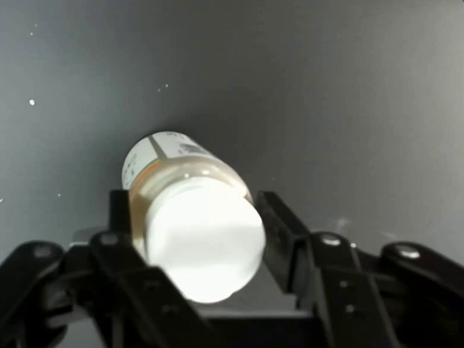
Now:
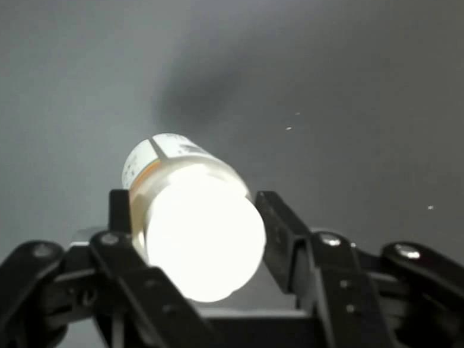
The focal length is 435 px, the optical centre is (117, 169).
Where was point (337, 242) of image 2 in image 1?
on the gripper
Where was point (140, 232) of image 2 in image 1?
moved
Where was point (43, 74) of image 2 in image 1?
out of view
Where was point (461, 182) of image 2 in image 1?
[64, 78]
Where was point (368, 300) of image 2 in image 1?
on the gripper
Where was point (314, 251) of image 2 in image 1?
on the gripper
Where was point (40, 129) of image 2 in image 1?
out of view
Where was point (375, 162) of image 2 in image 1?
out of view
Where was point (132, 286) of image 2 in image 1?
on the gripper
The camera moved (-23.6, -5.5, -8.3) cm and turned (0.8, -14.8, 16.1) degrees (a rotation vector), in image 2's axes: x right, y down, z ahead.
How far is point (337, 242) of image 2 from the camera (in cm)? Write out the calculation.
In image 1: it moves with the camera, so can't triangulate
Estimated depth: about 12.4 cm
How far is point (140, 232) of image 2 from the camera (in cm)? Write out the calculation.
In image 1: it moved, so can't triangulate
Estimated depth: about 15.0 cm
